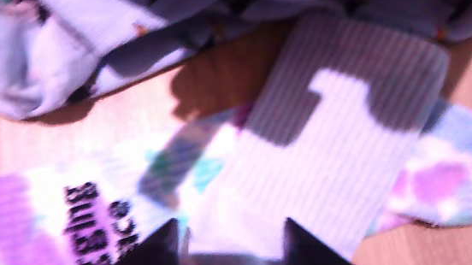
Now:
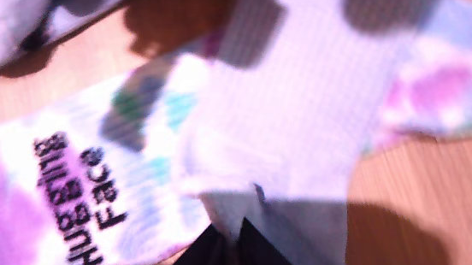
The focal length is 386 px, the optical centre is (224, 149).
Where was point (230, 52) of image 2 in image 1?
[256, 125]
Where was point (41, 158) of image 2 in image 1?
[73, 204]
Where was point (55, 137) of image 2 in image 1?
[88, 185]
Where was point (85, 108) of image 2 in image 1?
[117, 161]
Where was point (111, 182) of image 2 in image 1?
[137, 235]
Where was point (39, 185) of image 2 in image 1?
[67, 231]
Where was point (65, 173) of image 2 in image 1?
[94, 221]
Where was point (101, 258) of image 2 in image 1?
out of view
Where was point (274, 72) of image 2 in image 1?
[295, 149]
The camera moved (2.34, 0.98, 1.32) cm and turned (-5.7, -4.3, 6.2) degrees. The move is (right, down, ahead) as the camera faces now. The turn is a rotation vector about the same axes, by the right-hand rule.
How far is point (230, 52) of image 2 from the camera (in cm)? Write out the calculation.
Same point in image 1: (256, 125)
Lens distortion: small
Without the rotation = (256, 125) rotated by (5.7, 4.3, -6.2) degrees = (281, 81)
Shift in x = 281 − 230 = 51 px
Pixels from centre = 281 − 224 = 57 px
Depth = (focal length × move right − pixels from centre × move ahead) ÷ shift = (386 × 2.34 − 57 × 1.32) ÷ 51 = (903.24 − 75.24) ÷ 51 = 828 ÷ 51 = 16.2 cm
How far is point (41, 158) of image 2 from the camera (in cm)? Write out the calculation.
Same point in image 1: (73, 204)
Lens distortion: small
Without the rotation = (73, 204) rotated by (5.7, 4.3, -6.2) degrees = (111, 178)
Shift in x = 111 − 41 = 70 px
Pixels from centre = 111 − 224 = -113 px
Depth = (focal length × move right − pixels from centre × move ahead) ÷ shift = (386 × 2.34 − (-113) × 1.32) ÷ 70 = (903.24 − (-149.16)) ÷ 70 = 1052.4 ÷ 70 = 15.0 cm
